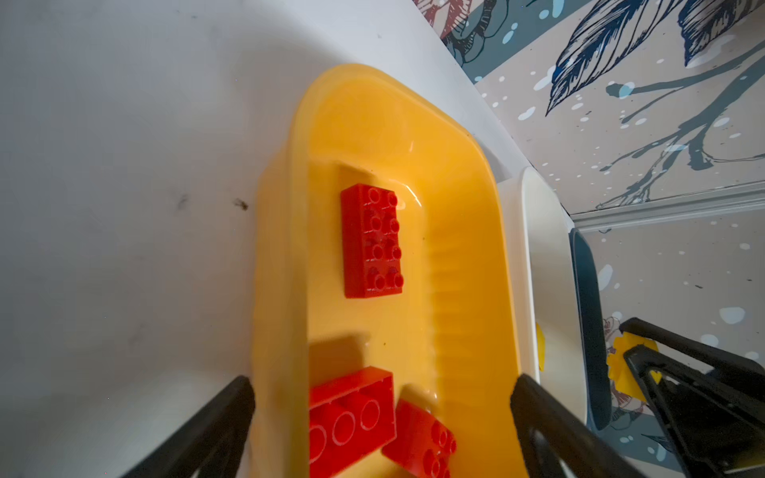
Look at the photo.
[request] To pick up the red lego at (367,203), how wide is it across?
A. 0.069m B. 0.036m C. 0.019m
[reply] B. 0.036m
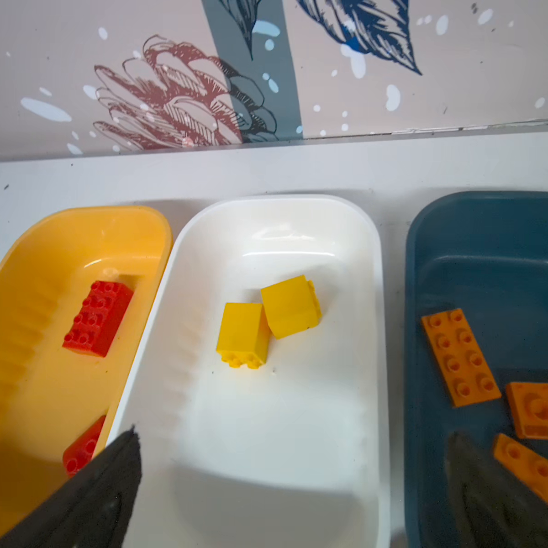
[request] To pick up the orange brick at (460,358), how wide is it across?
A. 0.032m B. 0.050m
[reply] A. 0.032m
